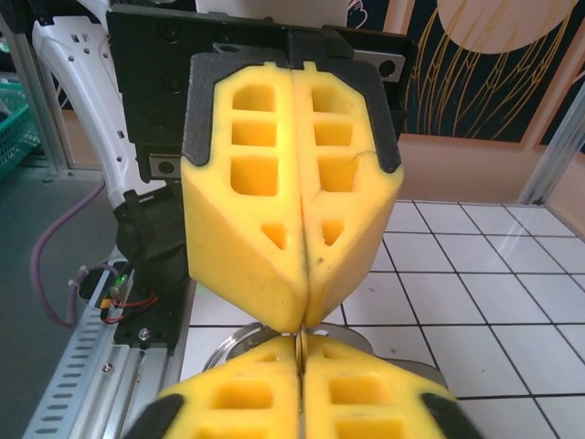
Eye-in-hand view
camera-to-pixel (x=49, y=369) distance:
379 millimeters
pixel (x=160, y=359) depth value:
401 millimeters
est. distance pixel (x=49, y=369) to the keys located at (x=299, y=347):
415 millimeters
dist pixel (x=230, y=422) to pixel (x=552, y=101):
883 millimeters
the keys located at (x=299, y=347) depth estimate:
81 millimeters
sensor-to-pixel (x=230, y=422) distance:
58 millimeters
